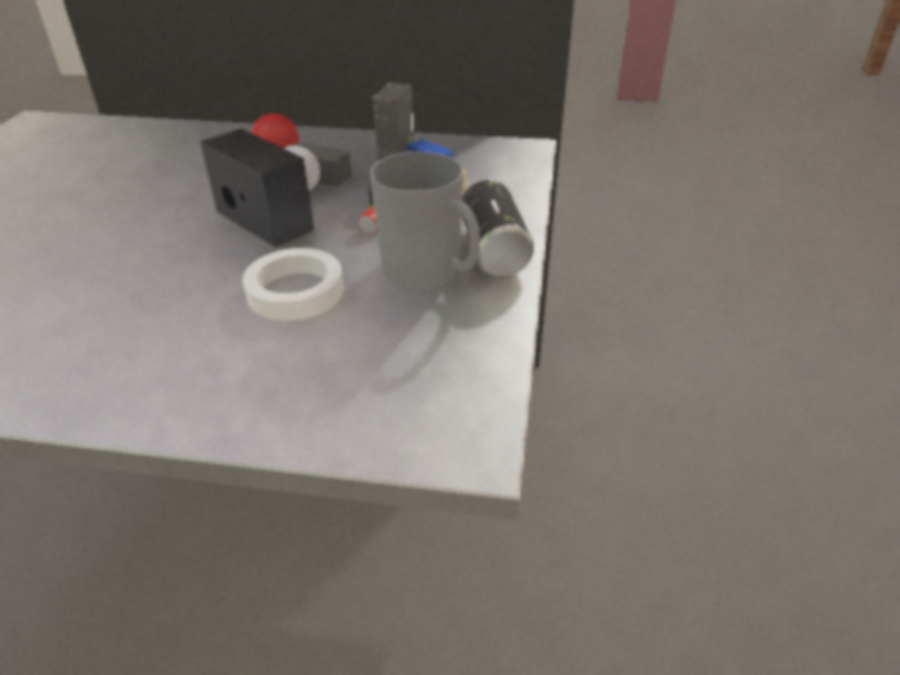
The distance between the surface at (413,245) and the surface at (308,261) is 13.4 cm.
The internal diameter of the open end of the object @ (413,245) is 9.4 cm.
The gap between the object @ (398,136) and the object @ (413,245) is 17.5 cm.
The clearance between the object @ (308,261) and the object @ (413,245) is 4.7 cm.
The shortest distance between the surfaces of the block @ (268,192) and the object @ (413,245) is 11.5 cm.
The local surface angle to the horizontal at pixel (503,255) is 90°.
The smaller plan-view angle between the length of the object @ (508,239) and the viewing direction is 8°.
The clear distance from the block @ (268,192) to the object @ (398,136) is 15.0 cm.
